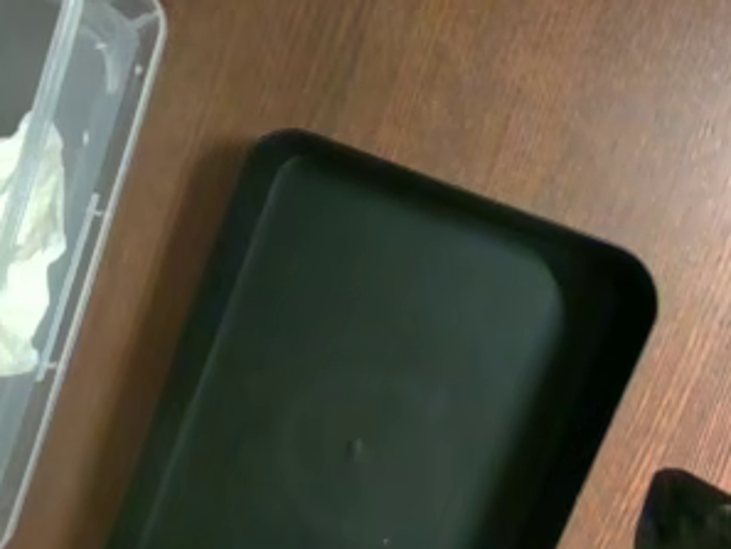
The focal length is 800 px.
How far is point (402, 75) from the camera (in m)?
0.386
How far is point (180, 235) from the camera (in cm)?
41.3
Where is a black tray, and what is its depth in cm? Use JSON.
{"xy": [414, 338], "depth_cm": 38.4}
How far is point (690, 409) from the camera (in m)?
0.362
